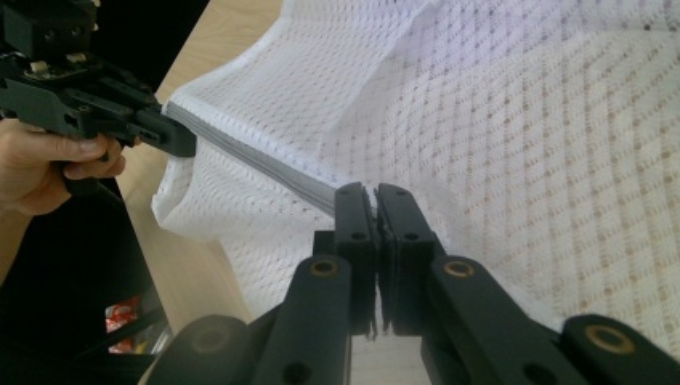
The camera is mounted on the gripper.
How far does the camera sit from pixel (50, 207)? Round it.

26 cm

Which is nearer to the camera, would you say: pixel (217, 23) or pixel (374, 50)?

Pixel (374, 50)

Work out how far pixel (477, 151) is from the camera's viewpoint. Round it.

14 cm

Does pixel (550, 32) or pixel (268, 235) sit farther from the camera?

Pixel (268, 235)

